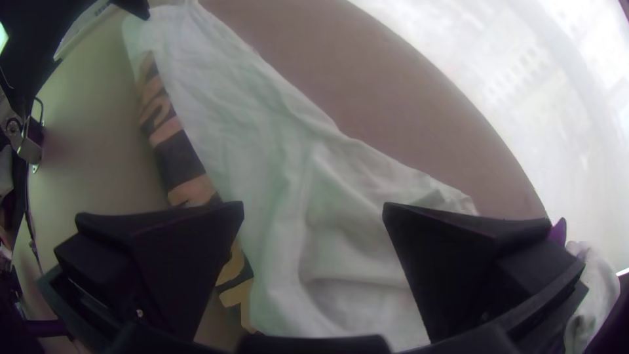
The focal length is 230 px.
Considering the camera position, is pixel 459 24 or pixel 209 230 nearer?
pixel 209 230

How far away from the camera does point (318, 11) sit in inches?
12.52

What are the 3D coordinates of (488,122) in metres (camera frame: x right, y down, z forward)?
(0.266, -0.042, 0.269)

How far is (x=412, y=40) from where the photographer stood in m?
0.316

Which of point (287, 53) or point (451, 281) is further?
point (287, 53)

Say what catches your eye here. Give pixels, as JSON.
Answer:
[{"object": "shirt", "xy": [282, 171]}]

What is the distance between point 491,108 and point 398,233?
337 mm

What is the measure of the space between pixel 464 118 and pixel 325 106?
0.651 ft

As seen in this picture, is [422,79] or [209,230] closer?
[209,230]

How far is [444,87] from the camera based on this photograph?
0.924 feet

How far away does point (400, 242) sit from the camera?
86 mm

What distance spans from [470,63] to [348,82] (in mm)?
268

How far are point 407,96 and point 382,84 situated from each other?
3.6 centimetres

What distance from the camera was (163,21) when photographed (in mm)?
252

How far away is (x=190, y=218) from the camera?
0.203 feet

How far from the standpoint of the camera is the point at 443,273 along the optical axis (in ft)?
0.183

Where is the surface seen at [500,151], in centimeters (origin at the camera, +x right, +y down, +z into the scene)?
(27.8, 0.1, 25.2)

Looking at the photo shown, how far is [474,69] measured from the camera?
0.319 m
